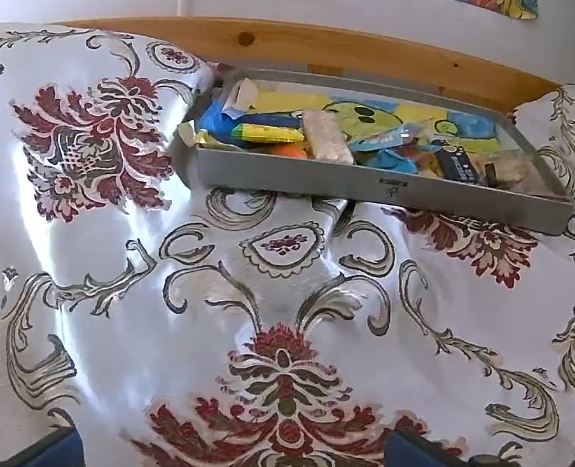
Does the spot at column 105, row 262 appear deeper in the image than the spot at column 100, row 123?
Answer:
no
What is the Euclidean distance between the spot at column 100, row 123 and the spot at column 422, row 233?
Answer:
11.5 inches
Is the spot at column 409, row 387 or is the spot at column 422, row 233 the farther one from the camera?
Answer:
the spot at column 422, row 233
